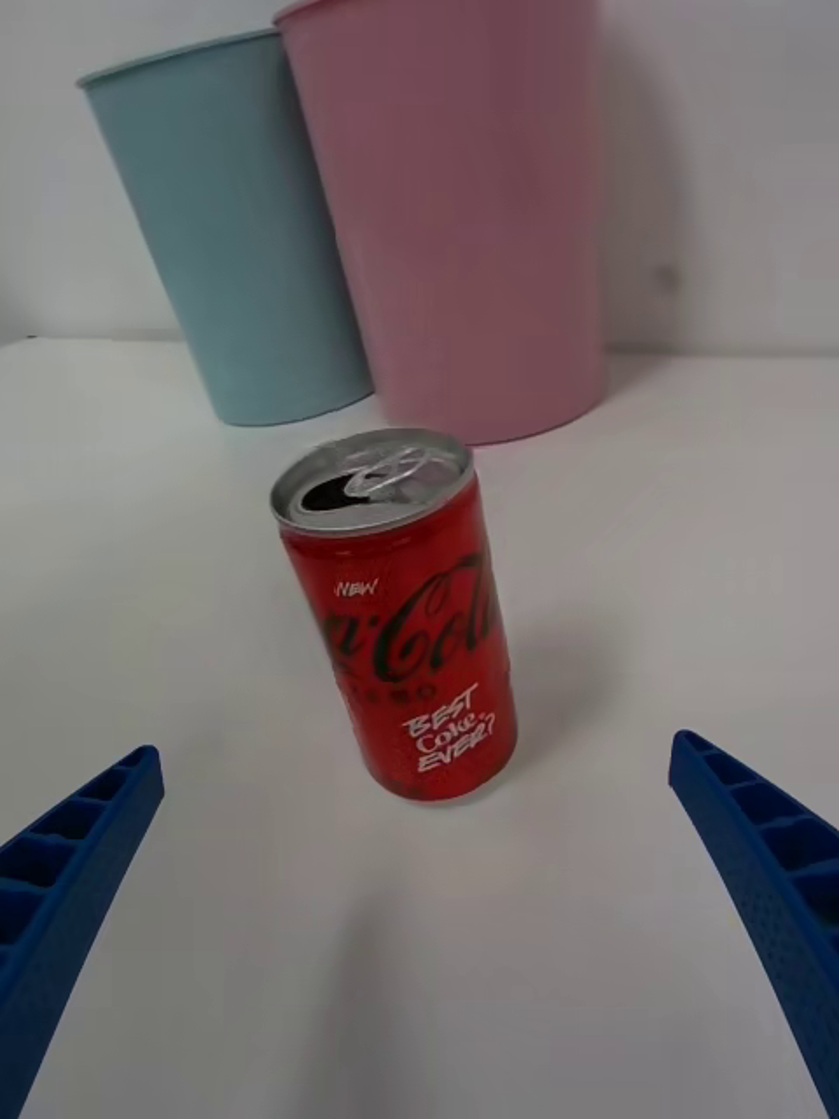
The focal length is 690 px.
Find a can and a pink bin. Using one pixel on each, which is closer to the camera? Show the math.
Can: pixel (394, 562), depth ≈ 15.8 cm
Pink bin: pixel (462, 180), depth ≈ 32.1 cm
Depths: 15.8 < 32.1
Closer to the camera: can
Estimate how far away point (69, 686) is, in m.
0.290
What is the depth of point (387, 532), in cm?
15.4
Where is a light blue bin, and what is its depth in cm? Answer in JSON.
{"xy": [219, 168], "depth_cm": 39.4}
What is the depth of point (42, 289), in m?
0.859
